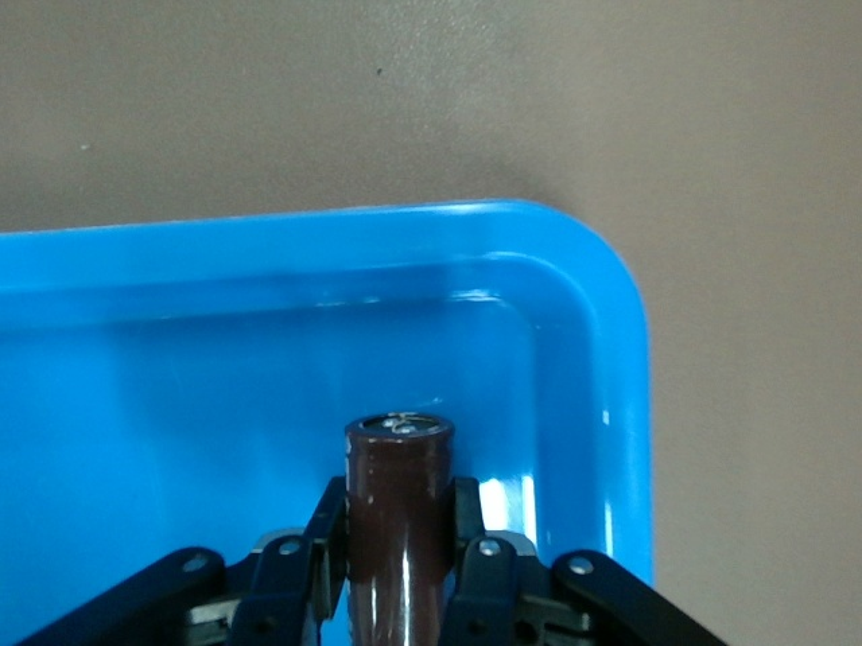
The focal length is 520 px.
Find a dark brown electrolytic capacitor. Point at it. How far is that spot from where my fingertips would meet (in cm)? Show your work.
Where the fingertips would meet: pixel (402, 526), depth ≈ 16.4 cm
Dark brown electrolytic capacitor: pixel (399, 451), depth ≈ 12.5 cm
Ahead = object depth - fingertip depth = 12.5 - 16.4 = -3.9 cm
Right of the fingertips ≈ 0.2 cm
Down from the fingertips ≈ -3.3 cm
Total distance = √(ahead² + right² + down²) = √((-3.9)² + 0.2² + (-3.3)²) = 5.1 cm
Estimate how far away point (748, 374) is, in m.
0.160
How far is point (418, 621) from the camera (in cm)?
12.8
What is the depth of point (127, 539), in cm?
16.2
